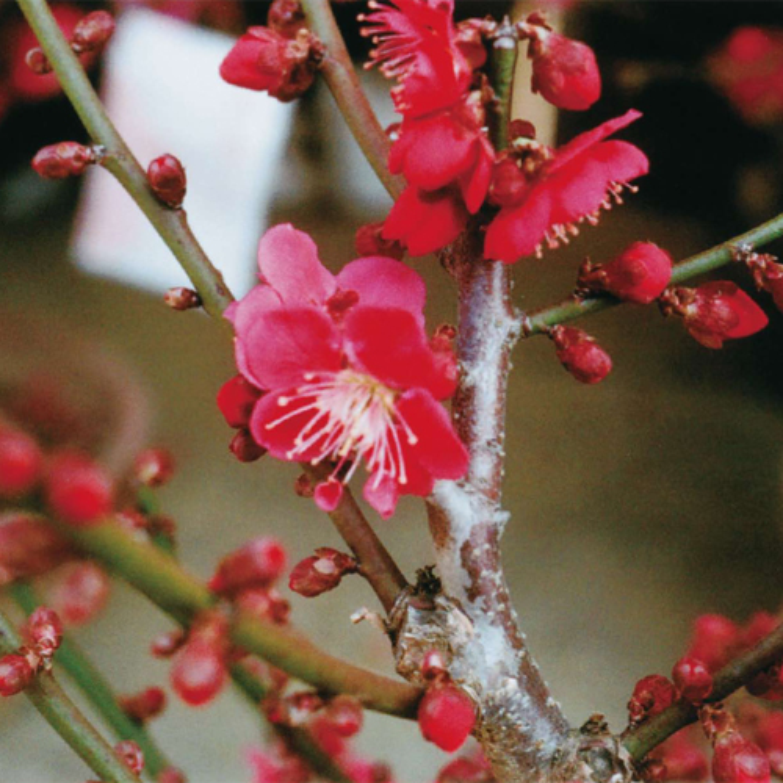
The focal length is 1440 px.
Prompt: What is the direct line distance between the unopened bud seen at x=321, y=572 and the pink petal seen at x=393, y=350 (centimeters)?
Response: ~2.4 centimeters.

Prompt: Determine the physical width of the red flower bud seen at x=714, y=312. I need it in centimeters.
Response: ~0.7 centimeters.

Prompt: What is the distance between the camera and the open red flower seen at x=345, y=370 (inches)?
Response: ~5.3 inches.

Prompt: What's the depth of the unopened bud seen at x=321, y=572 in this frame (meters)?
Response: ~0.138 meters.

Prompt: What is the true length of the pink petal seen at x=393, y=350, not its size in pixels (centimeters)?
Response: ~1.2 centimeters.

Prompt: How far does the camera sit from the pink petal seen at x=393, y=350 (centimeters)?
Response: ~13.0 centimeters.

